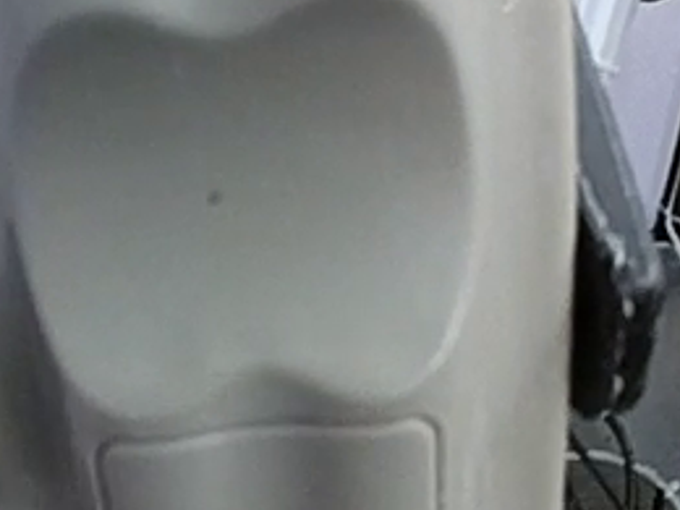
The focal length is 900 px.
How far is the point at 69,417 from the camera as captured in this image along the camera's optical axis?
0.063 meters

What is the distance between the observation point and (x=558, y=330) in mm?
72

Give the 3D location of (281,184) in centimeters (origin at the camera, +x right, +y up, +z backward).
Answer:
(-0.4, 0.5, -6.1)

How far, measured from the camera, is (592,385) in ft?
0.249

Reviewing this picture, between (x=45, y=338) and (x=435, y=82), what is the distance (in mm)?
33

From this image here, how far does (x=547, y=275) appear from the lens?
0.070 m

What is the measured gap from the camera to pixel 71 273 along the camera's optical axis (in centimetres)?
6.1

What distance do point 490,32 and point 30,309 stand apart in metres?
0.038

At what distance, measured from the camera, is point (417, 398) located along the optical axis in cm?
6.4

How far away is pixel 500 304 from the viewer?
2.61 inches

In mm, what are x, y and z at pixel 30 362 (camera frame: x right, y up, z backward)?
(-23, -8, -63)

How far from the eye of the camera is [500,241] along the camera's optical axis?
6.6 centimetres

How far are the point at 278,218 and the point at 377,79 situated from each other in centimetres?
1.2

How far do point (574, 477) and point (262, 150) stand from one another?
520mm

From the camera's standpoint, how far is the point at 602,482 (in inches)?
20.87

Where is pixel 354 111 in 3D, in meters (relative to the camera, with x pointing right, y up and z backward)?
(0.001, 0.010, -0.060)

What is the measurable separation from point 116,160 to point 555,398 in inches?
1.61
